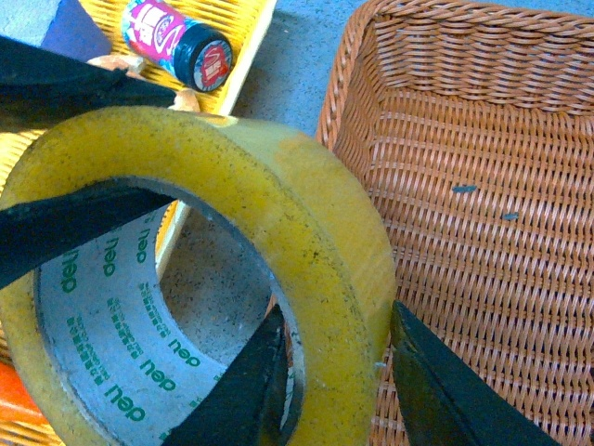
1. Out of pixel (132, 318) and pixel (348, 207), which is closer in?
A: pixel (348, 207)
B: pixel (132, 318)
A
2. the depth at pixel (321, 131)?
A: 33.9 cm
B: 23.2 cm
B
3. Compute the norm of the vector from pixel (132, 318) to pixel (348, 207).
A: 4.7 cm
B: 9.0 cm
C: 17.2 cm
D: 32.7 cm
B
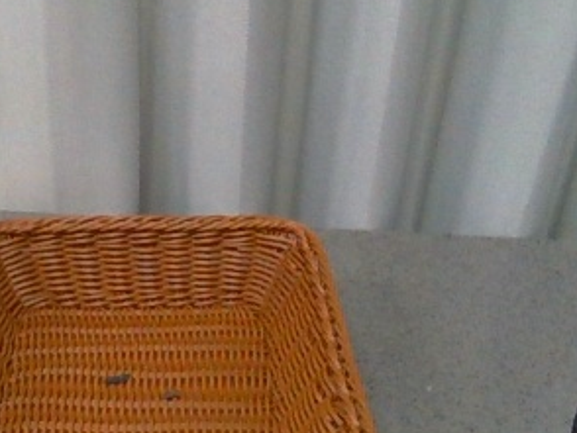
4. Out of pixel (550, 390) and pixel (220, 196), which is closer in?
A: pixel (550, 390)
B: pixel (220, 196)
A
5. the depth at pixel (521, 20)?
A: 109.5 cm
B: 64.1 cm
B
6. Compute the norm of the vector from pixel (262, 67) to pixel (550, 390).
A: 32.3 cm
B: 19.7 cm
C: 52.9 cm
A
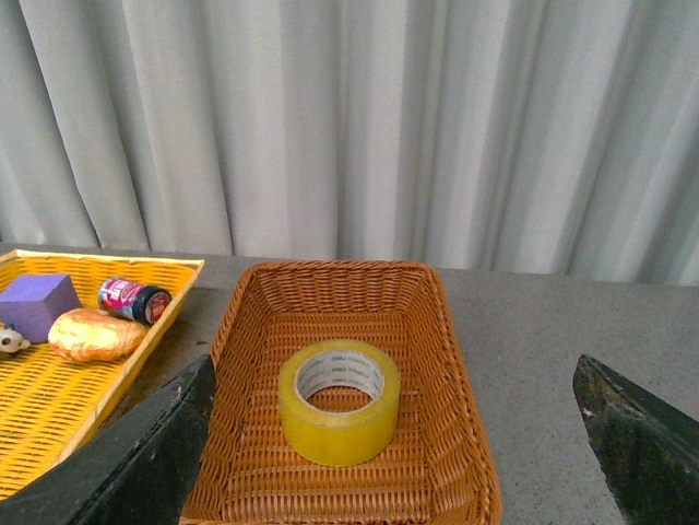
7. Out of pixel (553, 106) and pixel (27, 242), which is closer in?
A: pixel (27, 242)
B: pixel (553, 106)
B
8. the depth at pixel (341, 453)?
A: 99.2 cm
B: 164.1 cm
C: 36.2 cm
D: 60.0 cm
C
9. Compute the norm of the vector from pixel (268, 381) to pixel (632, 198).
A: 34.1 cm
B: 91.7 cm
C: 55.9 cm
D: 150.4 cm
C
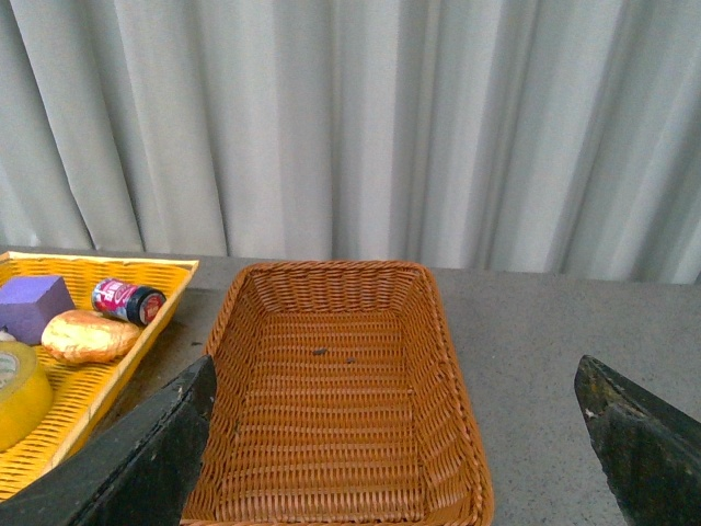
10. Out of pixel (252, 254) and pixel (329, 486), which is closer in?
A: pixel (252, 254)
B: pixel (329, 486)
B
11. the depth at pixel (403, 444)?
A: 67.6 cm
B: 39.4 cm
B
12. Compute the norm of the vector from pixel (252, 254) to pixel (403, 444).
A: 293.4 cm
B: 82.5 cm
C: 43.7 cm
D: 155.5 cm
C
